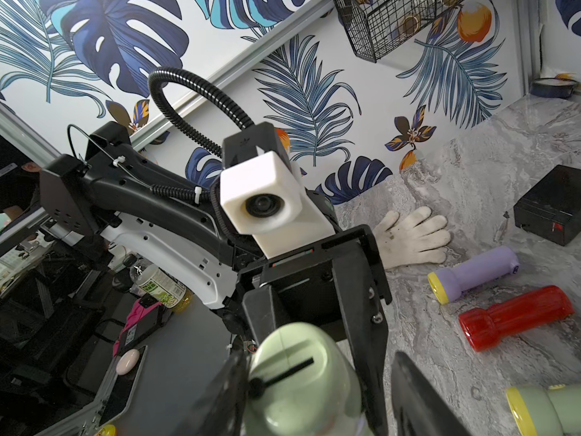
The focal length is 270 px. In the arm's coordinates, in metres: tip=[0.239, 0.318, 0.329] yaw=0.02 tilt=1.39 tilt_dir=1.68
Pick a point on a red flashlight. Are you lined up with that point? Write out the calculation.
Red flashlight: pixel (542, 305)
Spot straight below the gripper: (322, 369)
Offset right in the picture ≈ 0.157 m
Offset up in the picture ≈ 0.153 m
Picture right, in the arm's axes = (cos(yaw), sin(yaw)) = (cos(0.02), sin(0.02)) = (1.000, 0.020)
Picture up, in the arm's axes = (-sin(yaw), cos(yaw)) = (-0.020, 1.000)
Move = offset right * picture right + offset up * picture up = 0.157 * (1.000, 0.020) + 0.153 * (-0.020, 1.000) = (0.154, 0.156) m
Goal = tip + move = (0.239, 0.318) + (0.154, 0.156) = (0.393, 0.474) m
Distance to move = sqrt(0.154^2 + 0.156^2) = 0.219 m
Lined up (within 0.02 m)? 0.219 >= 0.02, so no
